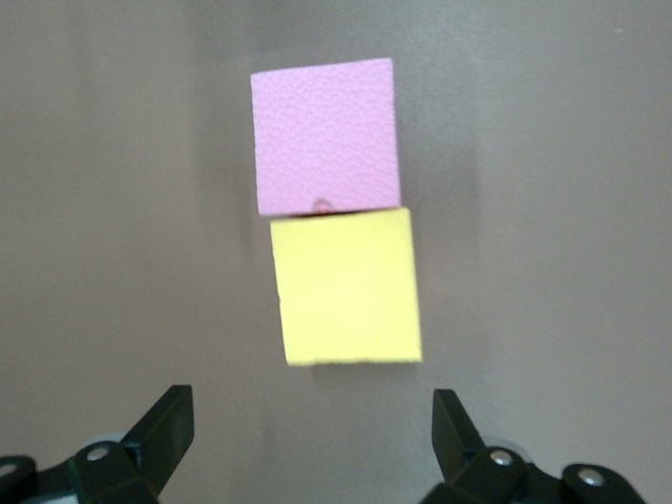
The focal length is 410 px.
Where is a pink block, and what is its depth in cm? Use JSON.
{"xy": [326, 135], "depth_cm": 16.7}
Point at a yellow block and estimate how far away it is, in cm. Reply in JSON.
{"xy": [343, 267], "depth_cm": 17.2}
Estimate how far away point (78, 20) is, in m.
0.250
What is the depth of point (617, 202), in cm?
20.4
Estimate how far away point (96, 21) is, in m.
0.248
